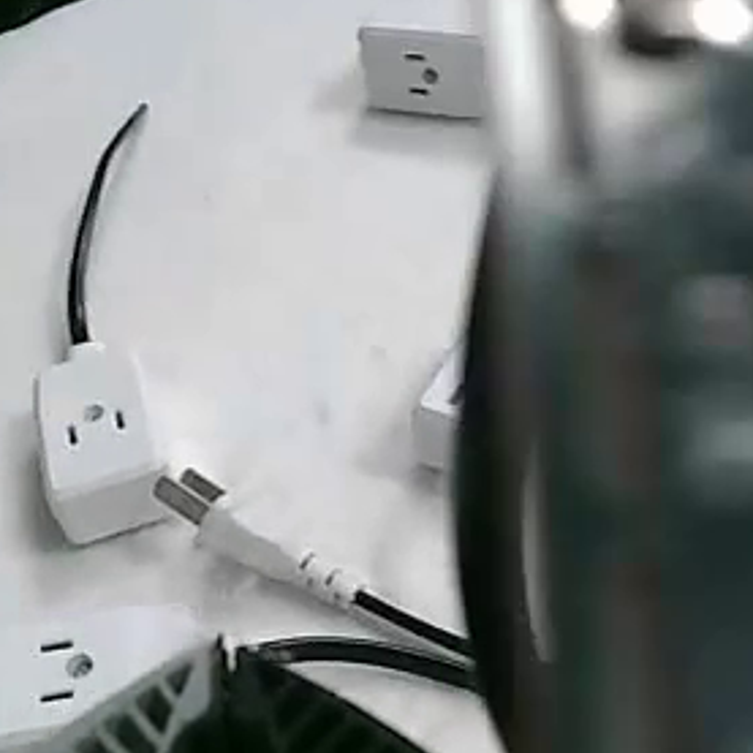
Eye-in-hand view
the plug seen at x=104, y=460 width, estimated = 27 mm
